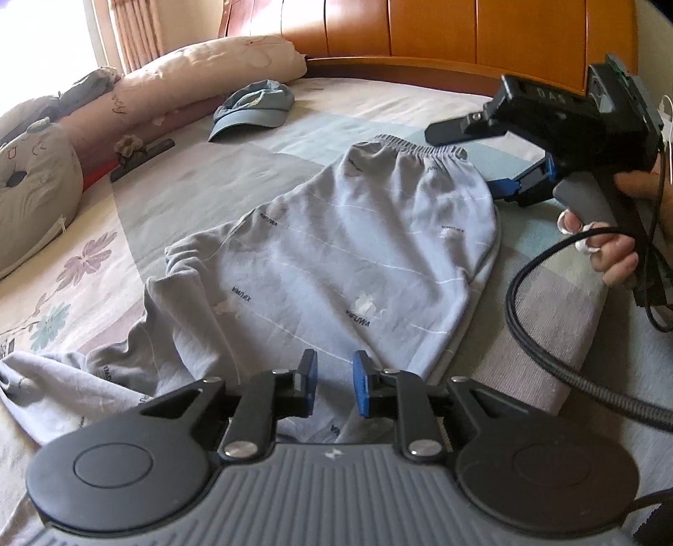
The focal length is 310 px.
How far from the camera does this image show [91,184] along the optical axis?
54.3 cm

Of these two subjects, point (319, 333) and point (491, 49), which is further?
point (491, 49)

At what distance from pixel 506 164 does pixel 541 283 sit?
0.20 m

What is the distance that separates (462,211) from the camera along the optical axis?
257 mm

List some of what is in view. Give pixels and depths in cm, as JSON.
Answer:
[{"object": "bed", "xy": [202, 197], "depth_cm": 35.5}]

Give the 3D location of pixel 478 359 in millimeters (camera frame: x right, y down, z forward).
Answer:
(84, 45, 161)

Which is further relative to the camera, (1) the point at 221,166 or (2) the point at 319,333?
(1) the point at 221,166

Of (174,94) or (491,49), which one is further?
(174,94)

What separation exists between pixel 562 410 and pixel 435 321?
9.8cm

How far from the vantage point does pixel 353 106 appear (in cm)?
53.9

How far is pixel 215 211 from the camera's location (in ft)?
1.05

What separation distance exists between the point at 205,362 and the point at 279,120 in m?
0.51

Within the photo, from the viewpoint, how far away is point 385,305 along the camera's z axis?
197 millimetres

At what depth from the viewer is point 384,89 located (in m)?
0.62

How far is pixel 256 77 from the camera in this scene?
72.7cm

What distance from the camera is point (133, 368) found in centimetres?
17.6

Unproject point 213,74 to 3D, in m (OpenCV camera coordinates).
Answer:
(-0.316, -0.549, 0.656)

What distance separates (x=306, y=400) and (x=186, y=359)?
9.5 cm
